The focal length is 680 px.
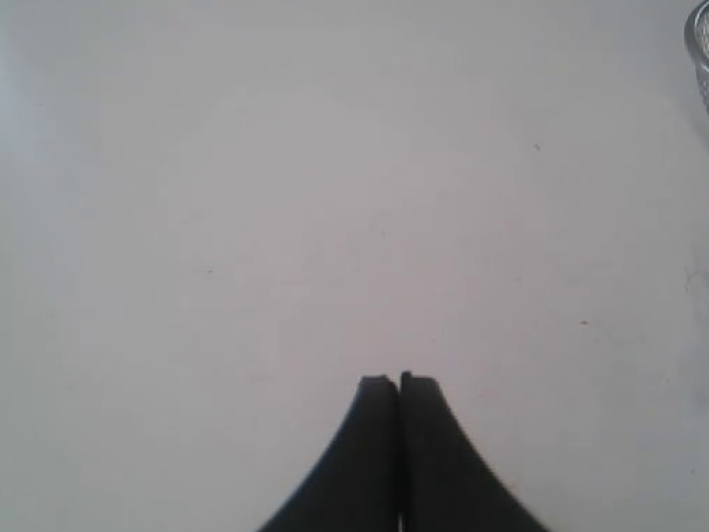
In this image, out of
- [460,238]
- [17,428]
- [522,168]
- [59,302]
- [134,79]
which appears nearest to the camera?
[17,428]

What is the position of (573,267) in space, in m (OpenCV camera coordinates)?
(0.108, 0.001, 0.335)

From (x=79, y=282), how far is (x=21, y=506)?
109 mm

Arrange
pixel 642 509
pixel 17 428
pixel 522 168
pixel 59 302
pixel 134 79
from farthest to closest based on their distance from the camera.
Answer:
pixel 134 79, pixel 522 168, pixel 59 302, pixel 17 428, pixel 642 509

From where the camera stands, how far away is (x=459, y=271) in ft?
1.09

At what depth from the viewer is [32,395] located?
0.935ft

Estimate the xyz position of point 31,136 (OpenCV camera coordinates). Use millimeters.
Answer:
(-189, -76, 413)

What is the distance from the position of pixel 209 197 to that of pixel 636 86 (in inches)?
11.45

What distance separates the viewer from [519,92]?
0.45 meters

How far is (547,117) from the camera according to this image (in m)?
0.43

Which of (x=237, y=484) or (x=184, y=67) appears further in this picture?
(x=184, y=67)

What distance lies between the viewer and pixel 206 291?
12.77 inches

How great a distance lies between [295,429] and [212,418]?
0.109 feet

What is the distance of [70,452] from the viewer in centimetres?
26.7

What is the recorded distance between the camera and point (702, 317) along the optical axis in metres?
0.31

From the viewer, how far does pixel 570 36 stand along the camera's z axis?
1.647 ft

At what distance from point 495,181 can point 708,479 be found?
188 mm

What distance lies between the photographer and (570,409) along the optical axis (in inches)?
10.95

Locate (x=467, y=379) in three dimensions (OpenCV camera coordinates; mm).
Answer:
(48, 48, 288)

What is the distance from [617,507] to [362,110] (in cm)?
27.9

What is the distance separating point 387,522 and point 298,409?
205 millimetres

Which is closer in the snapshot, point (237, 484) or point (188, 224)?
point (237, 484)

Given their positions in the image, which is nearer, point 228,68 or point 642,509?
point 642,509
